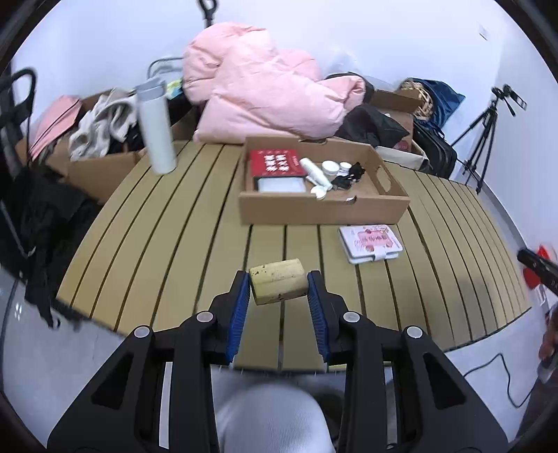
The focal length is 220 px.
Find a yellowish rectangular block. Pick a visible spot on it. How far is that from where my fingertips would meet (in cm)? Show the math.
Where the fingertips would meet: pixel (276, 278), depth ≈ 13.1 cm
Yellowish rectangular block: pixel (278, 281), depth ≈ 11.7 cm
Ahead = object depth − fingertip depth = 11.7 − 13.1 = -1.4 cm
Right of the fingertips ≈ 0.1 cm
Down from the fingertips ≈ -0.1 cm
Distance = √(ahead² + right² + down²) = √((-1.4)² + 0.1² + (-0.1)²) = 1.4 cm
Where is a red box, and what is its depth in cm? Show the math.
Pixel: (276, 163)
Edge pixels: (249, 164), (298, 162)
Size in the image = √((298 − 249)² + (164 − 162)²) = 49 px
Actual size ≈ 10.3 cm
Distance from the camera = focal length × actual size / size in the image = 220 × 10.3 / 49 = 46.2 cm
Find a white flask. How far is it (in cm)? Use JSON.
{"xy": [156, 127], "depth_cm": 37.0}
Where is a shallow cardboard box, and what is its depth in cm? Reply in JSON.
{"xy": [324, 206], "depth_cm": 34.3}
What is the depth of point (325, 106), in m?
0.49
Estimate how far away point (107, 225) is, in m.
0.34
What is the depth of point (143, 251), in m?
0.31
